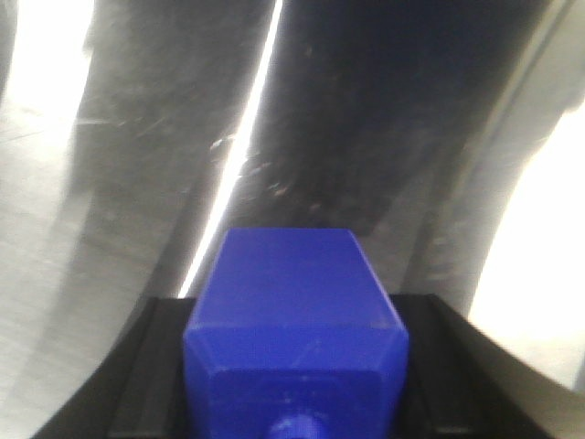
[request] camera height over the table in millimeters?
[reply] About 213 mm
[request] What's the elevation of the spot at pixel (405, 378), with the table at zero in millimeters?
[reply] About 117 mm
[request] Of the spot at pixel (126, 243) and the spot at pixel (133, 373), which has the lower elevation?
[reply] The spot at pixel (126, 243)
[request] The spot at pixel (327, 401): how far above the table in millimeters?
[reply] About 127 mm
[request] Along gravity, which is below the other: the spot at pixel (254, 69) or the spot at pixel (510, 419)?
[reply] The spot at pixel (254, 69)
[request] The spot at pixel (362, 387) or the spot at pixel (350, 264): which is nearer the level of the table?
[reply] The spot at pixel (350, 264)
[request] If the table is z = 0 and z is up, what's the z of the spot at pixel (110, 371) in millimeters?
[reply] About 124 mm
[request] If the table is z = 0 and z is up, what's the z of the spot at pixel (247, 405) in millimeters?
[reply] About 128 mm
